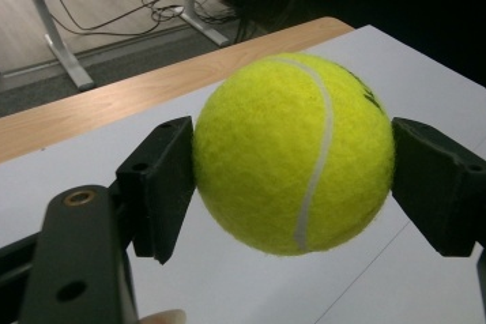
Edge to edge, how wide is the tennis ball?
Approximately 55 mm.
Give me the range from the camera to the tennis ball.
Looks like 66 mm.
